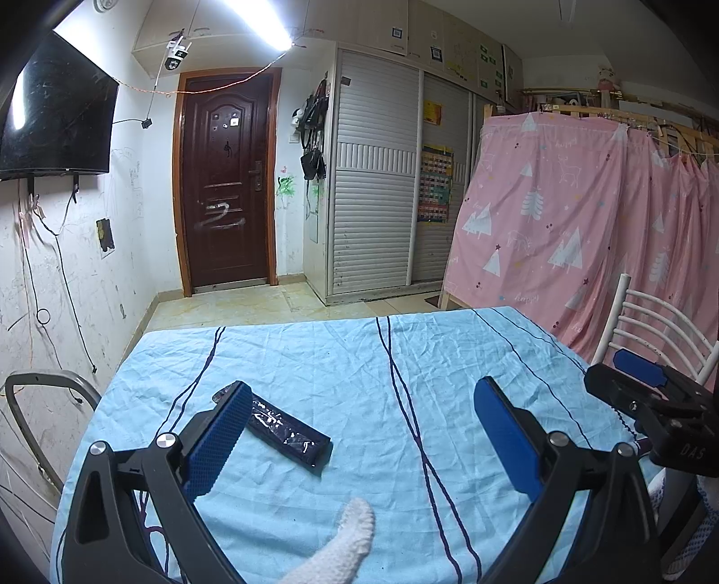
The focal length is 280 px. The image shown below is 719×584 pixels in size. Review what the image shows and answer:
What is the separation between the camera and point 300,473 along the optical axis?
0.525 feet

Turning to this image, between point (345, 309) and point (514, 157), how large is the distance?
5.257 feet

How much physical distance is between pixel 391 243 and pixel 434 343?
75.45 inches

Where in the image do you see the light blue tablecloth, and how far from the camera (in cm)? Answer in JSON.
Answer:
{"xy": [359, 359], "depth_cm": 29.1}

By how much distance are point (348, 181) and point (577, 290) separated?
159.0cm

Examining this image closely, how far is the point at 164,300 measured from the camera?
6.651 ft

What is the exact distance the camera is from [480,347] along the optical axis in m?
0.321

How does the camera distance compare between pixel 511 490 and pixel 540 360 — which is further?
pixel 540 360

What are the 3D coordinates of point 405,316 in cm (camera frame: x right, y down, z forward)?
(6.1, 1.4, 38.0)

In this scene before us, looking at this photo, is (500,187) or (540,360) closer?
(540,360)

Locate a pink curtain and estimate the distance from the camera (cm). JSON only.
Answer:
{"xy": [584, 224], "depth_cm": 99.4}

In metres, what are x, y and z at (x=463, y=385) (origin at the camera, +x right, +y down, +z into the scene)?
(0.102, 0.080, 0.258)

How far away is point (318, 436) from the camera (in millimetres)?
184

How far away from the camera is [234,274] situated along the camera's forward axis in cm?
232.8

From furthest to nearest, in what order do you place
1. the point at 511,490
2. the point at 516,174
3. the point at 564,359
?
the point at 516,174 > the point at 564,359 > the point at 511,490

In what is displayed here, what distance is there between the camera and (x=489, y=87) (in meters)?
1.854

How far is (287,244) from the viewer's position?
2419mm

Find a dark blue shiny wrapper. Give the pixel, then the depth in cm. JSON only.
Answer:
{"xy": [287, 431], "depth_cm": 18.5}

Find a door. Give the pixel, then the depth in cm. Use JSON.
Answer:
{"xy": [224, 179], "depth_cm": 196.1}

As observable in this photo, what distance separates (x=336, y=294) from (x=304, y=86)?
73.69 inches

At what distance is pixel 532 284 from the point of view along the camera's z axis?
1.270m
